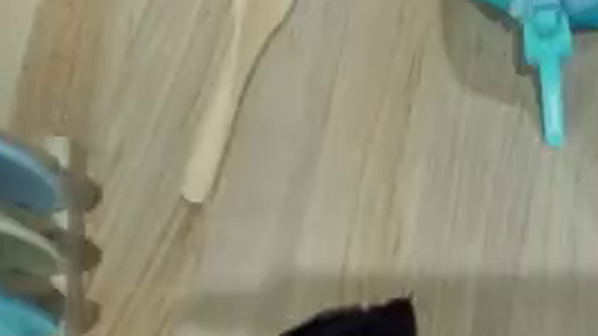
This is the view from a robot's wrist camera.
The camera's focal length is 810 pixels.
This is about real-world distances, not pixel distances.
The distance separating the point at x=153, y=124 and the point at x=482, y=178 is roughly 14 cm.
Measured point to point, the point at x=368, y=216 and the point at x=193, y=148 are 8 cm apart.
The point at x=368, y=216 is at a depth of 34 cm.
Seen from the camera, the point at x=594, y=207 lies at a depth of 32 cm.
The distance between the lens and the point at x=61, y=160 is 35 cm.
